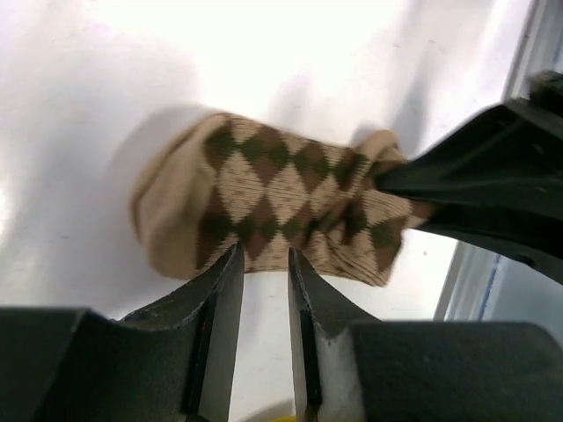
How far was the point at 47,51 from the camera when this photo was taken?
12.5cm

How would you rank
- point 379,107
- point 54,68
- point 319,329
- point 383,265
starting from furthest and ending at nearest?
point 379,107
point 383,265
point 54,68
point 319,329

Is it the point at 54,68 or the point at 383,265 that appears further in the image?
the point at 383,265

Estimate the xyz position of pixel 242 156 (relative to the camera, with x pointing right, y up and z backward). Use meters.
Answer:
(-0.018, 0.027, -0.164)

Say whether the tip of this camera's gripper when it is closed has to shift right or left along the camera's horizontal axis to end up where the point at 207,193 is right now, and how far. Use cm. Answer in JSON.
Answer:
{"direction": "left", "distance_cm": 2.6}

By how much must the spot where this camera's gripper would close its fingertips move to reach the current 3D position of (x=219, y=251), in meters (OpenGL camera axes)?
(-0.022, 0.000, -0.011)

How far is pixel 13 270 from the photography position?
0.416 ft

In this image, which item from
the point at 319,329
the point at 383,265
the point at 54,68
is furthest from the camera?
the point at 383,265

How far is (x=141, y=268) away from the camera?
0.504 ft

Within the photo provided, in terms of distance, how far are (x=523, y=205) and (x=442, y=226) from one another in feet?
0.14

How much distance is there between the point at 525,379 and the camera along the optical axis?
31mm

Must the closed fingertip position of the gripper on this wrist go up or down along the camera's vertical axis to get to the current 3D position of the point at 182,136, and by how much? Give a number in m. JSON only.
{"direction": "up", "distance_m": 0.052}

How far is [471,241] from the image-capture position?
0.18 m

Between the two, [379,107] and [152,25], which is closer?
[152,25]

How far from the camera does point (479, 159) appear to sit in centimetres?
17.3

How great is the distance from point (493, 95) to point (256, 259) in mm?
289

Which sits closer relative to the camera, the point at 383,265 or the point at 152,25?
the point at 152,25

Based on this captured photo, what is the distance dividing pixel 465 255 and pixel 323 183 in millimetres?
202

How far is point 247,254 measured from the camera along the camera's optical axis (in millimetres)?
174

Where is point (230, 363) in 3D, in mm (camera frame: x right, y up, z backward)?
(-16, -49, -112)

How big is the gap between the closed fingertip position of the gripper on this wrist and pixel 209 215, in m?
0.03

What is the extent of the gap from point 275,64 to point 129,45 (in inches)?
2.86

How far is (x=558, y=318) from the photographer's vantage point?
0.49 metres

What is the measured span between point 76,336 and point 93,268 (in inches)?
4.86

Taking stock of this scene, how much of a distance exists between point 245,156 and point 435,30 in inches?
7.73

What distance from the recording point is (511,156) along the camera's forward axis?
0.549 feet

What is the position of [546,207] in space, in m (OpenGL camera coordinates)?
(0.111, 0.002, -0.142)
